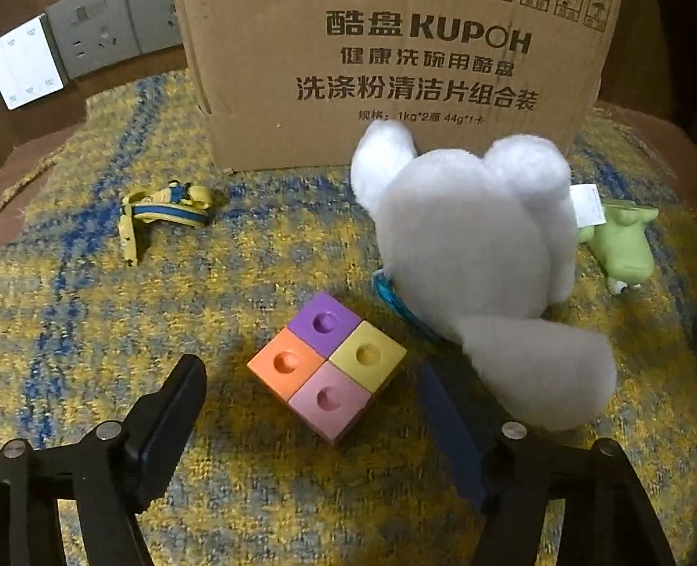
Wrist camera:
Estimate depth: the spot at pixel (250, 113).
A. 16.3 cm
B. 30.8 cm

A

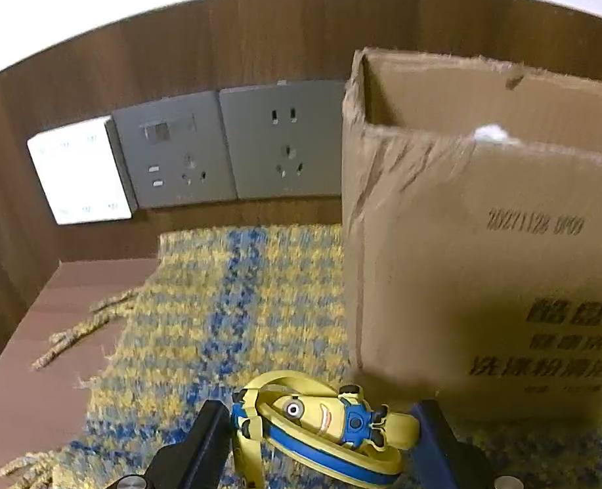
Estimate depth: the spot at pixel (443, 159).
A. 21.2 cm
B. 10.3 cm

B

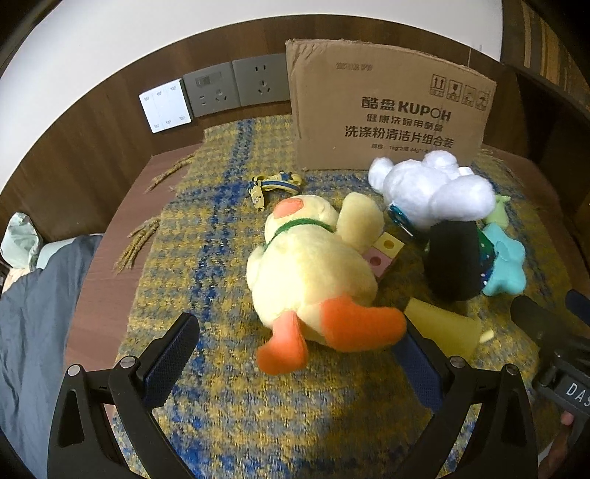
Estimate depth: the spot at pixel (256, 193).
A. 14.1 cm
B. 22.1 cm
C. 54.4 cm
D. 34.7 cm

B

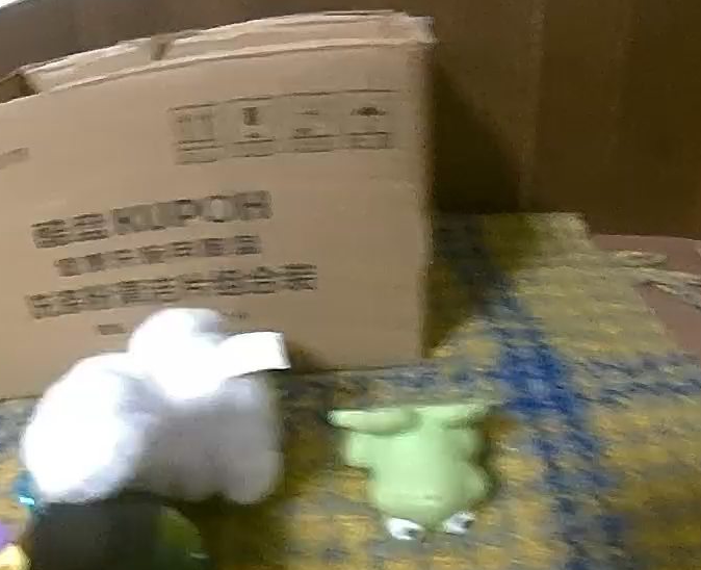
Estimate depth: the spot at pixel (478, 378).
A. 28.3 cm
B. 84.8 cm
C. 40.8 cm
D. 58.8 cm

A

